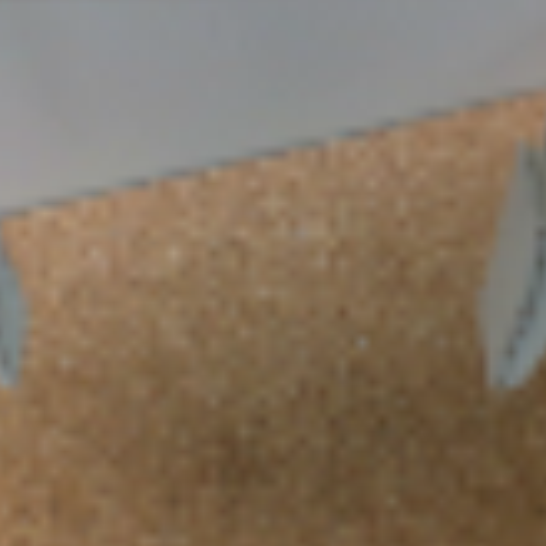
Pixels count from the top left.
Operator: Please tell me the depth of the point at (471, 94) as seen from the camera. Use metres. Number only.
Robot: 0.406
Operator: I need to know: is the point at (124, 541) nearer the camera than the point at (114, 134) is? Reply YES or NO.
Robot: YES
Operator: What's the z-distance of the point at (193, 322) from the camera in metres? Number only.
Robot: 0.341
